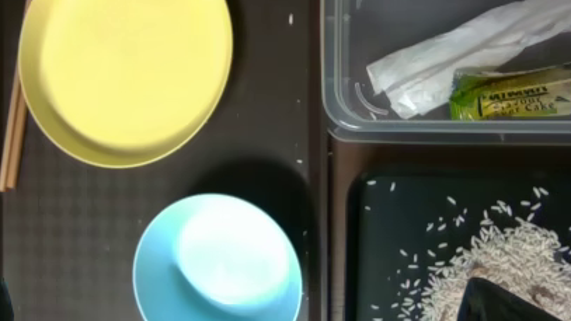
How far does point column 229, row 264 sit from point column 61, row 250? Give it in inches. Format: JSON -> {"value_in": 6.0}
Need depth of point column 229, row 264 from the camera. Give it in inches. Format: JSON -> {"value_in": 13.9}
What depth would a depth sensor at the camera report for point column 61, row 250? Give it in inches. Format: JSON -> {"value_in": 14.8}
